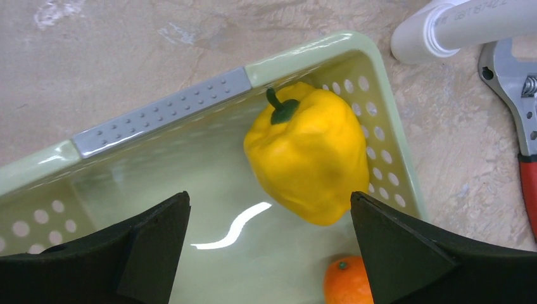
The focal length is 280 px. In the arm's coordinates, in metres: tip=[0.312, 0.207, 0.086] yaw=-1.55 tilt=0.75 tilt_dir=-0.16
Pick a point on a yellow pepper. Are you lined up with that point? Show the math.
Yellow pepper: pixel (304, 139)
Going straight down, the gripper lands at: (264, 195)
Gap right in the picture ≈ 0.019 m
Gap up in the picture ≈ 0.035 m
Picture right, in the arm's axes = (cos(yaw), sin(yaw)) = (cos(-1.55), sin(-1.55)) = (0.021, -1.000)
Picture up, in the arm's axes = (-sin(yaw), cos(yaw)) = (1.000, 0.021)
Move = gap right · picture right + gap up · picture up = 0.019 · (0.021, -1.000) + 0.035 · (1.000, 0.021) = (0.035, -0.018) m
Target = tip + move = (0.312, 0.207) + (0.035, -0.018) = (0.347, 0.189) m
Length of the move = √(0.035² + (-0.018)²) = 0.039 m
Lined up (within 0.02 m)? 0.039 ≥ 0.02, so no
